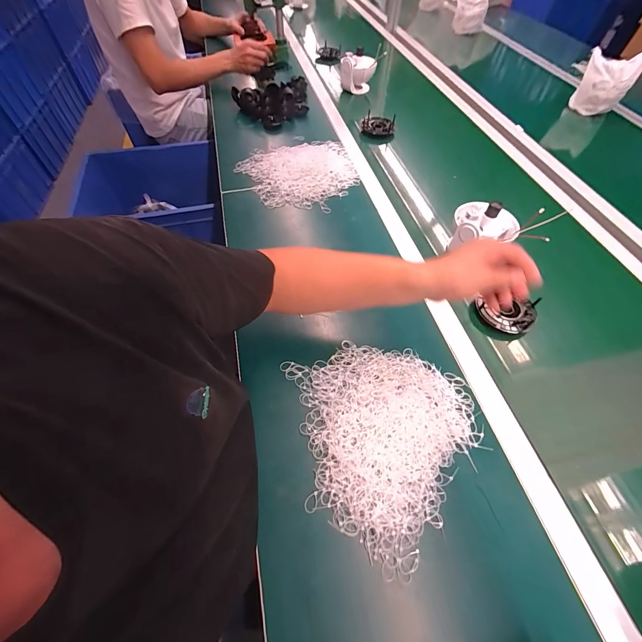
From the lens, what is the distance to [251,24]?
111.0cm

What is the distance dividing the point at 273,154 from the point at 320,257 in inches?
21.72

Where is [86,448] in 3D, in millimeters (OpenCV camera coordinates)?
(-137, 75, 180)

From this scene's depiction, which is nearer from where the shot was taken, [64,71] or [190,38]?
[190,38]

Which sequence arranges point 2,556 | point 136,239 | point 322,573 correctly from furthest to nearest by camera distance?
point 322,573, point 136,239, point 2,556

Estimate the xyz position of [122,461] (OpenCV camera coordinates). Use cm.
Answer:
(-12.6, 8.9, 19.6)

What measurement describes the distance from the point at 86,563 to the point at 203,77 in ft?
4.135

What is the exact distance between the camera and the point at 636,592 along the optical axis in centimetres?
37.2

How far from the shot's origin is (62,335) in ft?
0.590

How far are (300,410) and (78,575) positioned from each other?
30.2 centimetres

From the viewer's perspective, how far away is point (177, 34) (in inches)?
44.32

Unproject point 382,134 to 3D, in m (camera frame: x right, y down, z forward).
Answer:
(0.176, -0.536, 0.884)

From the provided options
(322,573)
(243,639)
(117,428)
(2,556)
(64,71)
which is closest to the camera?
(2,556)

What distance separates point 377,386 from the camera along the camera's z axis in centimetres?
44.9

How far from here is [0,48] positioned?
1474 mm

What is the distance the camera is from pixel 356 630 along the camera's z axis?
1.067ft

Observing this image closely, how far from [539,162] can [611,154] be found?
36.1 cm

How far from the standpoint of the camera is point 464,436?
1.389 ft

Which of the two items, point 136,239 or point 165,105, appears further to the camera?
point 165,105

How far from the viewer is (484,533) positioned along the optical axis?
1.228ft

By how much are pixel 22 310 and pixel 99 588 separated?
0.533ft

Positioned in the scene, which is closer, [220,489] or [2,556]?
[2,556]

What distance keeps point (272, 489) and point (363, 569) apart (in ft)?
0.449
